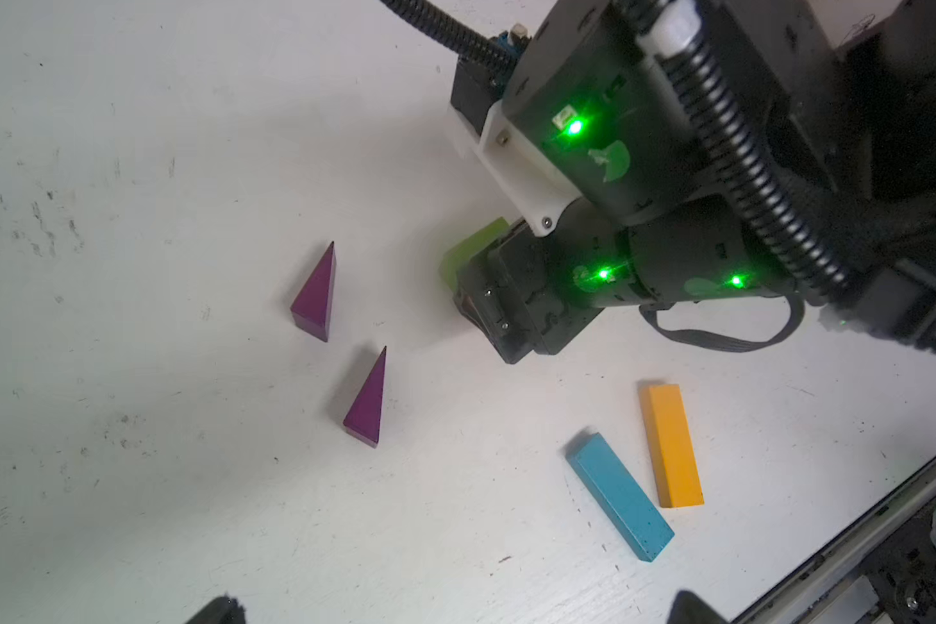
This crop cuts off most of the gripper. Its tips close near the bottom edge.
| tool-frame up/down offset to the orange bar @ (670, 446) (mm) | 114 down |
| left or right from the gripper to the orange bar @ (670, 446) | right |
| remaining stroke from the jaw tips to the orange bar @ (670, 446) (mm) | 216 |
